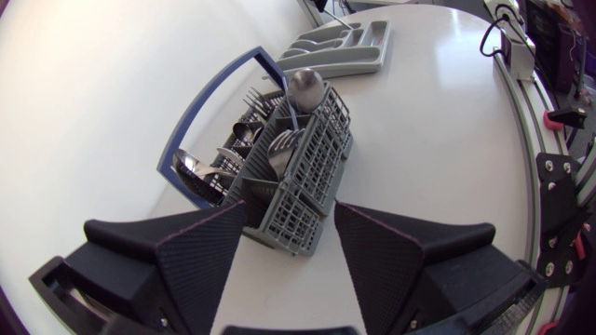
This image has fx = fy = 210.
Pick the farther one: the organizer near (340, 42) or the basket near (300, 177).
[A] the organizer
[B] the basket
[A]

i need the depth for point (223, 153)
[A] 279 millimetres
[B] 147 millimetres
[A]

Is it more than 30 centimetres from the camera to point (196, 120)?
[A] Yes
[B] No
[A]

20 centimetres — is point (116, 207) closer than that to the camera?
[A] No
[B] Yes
[A]

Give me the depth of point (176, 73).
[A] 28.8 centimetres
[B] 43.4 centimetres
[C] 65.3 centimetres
[C]

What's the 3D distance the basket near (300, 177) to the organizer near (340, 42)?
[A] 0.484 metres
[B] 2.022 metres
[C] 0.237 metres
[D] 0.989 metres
[A]

